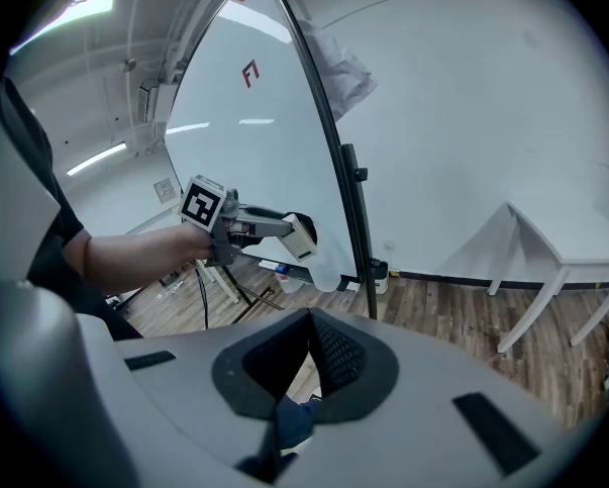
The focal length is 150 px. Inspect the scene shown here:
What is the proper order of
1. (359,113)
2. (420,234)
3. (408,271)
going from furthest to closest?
(408,271) > (420,234) > (359,113)

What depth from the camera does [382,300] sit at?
3.921ft

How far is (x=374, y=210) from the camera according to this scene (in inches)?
44.31

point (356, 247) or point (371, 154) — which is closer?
point (356, 247)

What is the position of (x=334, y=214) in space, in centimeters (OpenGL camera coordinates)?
(6.7, 6.5, -33.0)

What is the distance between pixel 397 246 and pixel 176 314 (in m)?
3.05

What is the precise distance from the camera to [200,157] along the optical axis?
538 millimetres

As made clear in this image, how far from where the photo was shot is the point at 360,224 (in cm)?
29.7

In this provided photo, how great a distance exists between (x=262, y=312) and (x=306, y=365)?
729 mm

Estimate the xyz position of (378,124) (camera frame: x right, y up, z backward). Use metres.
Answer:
(0.474, 0.764, -0.760)

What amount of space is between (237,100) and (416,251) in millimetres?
1432

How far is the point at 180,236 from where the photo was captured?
216 mm

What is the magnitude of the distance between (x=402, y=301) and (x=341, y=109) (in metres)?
1.38

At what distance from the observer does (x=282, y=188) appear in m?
0.38

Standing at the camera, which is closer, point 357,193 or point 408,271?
point 357,193

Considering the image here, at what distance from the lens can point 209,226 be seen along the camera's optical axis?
0.22 m

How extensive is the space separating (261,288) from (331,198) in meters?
1.81

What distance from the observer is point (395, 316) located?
3.392ft

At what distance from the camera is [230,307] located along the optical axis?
1.71 metres

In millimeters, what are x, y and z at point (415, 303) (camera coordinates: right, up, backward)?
(903, -499, -1042)

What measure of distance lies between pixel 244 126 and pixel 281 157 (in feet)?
0.49

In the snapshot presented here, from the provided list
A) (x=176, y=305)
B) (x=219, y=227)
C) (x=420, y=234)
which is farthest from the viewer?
(x=176, y=305)

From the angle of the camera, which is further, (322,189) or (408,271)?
(408,271)
